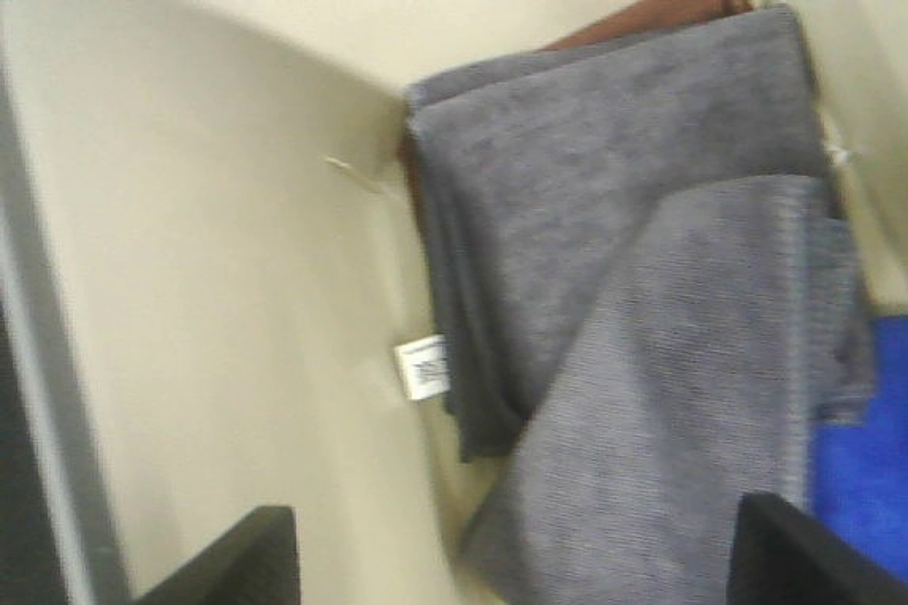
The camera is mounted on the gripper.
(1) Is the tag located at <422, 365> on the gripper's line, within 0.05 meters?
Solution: No
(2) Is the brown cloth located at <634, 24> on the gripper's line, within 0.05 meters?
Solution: No
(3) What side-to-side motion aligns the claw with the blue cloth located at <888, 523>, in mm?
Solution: Right by 150 millimeters
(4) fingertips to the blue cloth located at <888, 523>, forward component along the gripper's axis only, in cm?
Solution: 15.9 centimeters
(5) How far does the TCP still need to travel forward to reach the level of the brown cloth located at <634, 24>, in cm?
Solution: 28.1 centimeters
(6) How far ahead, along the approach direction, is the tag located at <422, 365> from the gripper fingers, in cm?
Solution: 23.9 centimeters
